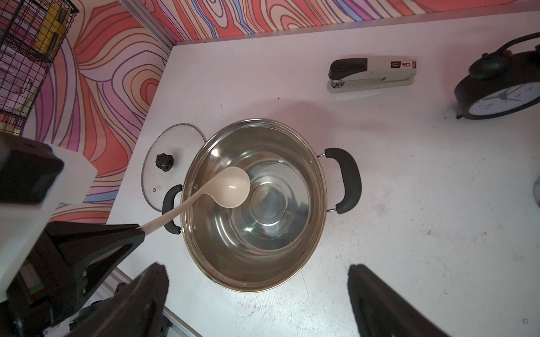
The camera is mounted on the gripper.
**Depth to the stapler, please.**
36.2 cm

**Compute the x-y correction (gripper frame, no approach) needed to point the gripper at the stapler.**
18.5 cm to the right and 7.7 cm up

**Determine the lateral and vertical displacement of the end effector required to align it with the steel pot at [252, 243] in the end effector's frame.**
2.1 cm to the left and 22.7 cm down

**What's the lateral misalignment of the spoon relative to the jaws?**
6.8 cm to the left

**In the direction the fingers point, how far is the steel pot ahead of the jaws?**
23.0 cm

